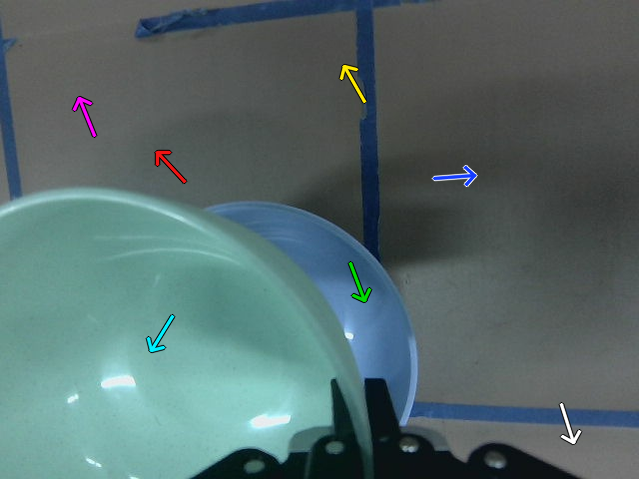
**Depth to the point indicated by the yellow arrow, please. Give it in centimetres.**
25.1 cm

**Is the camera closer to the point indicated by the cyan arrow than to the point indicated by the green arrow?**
yes

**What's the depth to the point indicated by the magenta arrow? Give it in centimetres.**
28.2 cm

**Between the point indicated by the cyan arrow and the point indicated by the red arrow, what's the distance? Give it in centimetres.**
14.0 cm

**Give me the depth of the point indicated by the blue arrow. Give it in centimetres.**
24.7 cm

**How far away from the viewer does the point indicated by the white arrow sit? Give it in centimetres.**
25.7 cm

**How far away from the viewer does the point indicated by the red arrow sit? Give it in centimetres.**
27.7 cm

